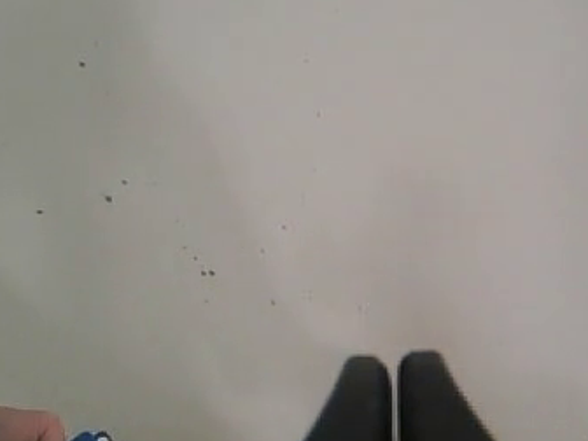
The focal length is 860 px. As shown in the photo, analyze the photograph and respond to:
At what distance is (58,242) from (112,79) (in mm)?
111

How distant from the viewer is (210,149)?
1.769 feet

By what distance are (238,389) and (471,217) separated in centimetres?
18.1

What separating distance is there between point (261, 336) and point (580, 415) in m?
0.196

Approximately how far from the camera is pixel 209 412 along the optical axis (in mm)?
558

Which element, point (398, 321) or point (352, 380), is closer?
point (352, 380)

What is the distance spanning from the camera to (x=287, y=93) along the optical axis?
1.707ft

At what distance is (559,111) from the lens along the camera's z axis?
1.553ft

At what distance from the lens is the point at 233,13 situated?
525 mm

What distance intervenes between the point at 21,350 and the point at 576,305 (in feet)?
1.170

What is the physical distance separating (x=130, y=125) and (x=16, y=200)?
0.094 meters

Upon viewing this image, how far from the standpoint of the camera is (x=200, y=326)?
554mm

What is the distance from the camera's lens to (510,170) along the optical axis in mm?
485

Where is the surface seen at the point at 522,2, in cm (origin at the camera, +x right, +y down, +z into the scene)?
(12.9, -12.3, 47.3)

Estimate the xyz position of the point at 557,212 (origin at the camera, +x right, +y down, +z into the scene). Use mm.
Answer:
(150, -4, 479)

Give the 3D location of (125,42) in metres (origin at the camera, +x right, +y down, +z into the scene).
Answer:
(-0.104, -0.111, 0.548)

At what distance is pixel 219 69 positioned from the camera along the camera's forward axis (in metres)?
0.531

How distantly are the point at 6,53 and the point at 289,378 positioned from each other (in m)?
0.274

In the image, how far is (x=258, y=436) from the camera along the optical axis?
549 millimetres

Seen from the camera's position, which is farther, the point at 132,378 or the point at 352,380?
the point at 132,378
